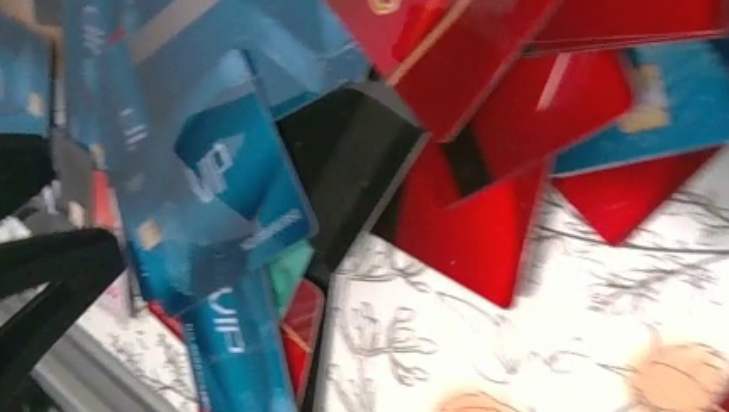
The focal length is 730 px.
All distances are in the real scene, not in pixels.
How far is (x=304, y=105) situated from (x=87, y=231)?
65 mm

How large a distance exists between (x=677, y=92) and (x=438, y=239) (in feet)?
0.21

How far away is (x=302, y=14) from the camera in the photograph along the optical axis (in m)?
0.18

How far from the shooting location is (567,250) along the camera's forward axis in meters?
0.15

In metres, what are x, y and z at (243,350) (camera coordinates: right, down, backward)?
(-0.037, 0.044, -0.223)

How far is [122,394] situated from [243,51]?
0.17 metres

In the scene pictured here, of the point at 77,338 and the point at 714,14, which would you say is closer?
the point at 714,14

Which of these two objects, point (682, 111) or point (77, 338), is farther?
point (77, 338)

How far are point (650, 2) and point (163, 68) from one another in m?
0.15

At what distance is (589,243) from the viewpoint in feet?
0.47

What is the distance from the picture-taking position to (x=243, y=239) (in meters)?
0.21

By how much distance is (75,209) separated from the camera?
0.29m

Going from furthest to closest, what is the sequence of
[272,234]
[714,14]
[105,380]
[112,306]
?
[105,380] → [112,306] → [272,234] → [714,14]

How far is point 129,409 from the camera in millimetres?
300

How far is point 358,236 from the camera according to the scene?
186 millimetres

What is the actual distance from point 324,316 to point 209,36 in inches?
3.29

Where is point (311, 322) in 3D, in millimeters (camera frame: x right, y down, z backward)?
(-15, 33, -203)

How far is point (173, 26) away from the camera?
21.7cm

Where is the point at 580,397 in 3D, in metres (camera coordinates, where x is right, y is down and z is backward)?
(0.046, 0.041, -0.152)

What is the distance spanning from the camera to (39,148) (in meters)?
0.21

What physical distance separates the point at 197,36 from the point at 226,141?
0.03 meters

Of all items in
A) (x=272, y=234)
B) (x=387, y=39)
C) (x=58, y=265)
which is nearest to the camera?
(x=387, y=39)

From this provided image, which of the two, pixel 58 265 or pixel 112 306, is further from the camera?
pixel 112 306
